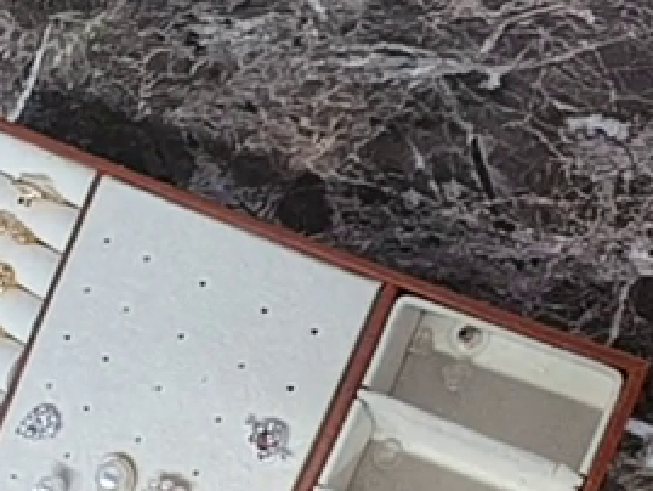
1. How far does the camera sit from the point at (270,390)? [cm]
~19.4 centimeters
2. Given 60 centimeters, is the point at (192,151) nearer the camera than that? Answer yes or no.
yes
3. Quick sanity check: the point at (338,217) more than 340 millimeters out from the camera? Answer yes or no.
no
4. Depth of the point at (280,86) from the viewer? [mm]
~236 millimeters
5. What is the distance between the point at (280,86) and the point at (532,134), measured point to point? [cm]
~7.5 centimeters
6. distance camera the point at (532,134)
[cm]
~20.6 centimeters
